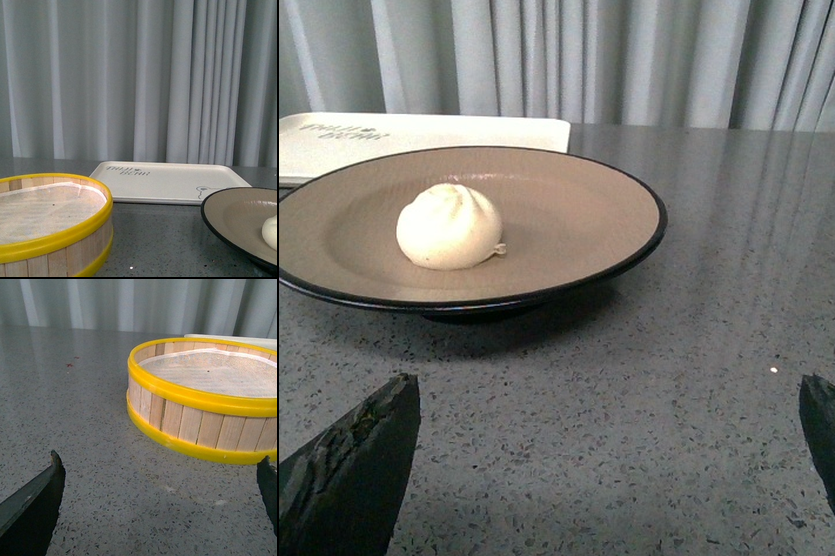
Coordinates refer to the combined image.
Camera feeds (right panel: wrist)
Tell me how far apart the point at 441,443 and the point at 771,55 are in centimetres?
67.5

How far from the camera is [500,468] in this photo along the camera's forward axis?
0.17 metres

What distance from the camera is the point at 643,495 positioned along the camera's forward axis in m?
0.16

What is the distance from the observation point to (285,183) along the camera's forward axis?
0.43 m

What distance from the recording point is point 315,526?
0.211ft

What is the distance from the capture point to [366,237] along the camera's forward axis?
0.27 meters

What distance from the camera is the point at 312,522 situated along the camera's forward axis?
64 mm

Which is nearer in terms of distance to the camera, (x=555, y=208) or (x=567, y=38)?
(x=555, y=208)

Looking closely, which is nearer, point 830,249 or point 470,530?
point 470,530

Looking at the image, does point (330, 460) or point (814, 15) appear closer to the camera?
point (330, 460)

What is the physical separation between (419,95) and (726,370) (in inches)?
24.69

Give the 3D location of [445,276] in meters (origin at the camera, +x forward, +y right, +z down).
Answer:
(0.239, -0.057, -0.001)

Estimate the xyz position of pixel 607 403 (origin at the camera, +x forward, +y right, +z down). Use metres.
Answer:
(0.198, 0.021, 0.054)

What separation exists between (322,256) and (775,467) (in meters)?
0.22

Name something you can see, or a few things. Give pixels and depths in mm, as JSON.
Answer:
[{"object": "beige plate", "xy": [573, 212], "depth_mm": 310}, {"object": "cream-white bun", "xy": [450, 225], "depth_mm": 236}]

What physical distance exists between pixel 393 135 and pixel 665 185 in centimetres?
35.6

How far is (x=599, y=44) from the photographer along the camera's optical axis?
0.63 meters

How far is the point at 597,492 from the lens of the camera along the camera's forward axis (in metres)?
0.16
